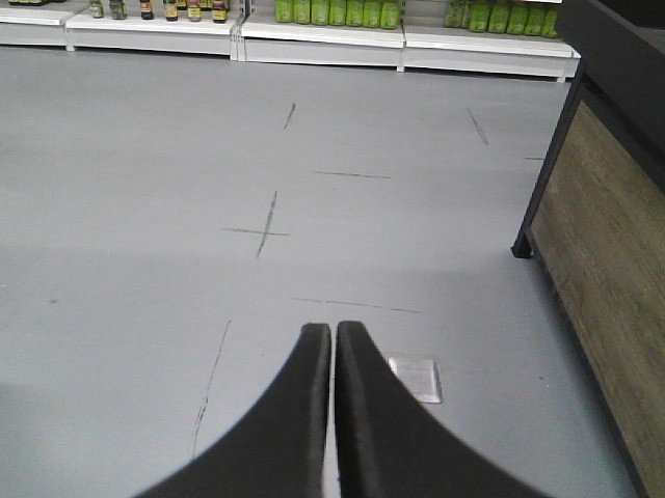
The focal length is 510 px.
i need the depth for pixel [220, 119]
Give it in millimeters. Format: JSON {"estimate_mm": 2330}
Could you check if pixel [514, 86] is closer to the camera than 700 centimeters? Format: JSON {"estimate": true}
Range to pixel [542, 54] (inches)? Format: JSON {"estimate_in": 112.4}
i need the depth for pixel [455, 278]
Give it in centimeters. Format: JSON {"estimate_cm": 152.8}
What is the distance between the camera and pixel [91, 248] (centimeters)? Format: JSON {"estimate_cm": 156.0}
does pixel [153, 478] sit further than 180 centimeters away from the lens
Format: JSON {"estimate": false}
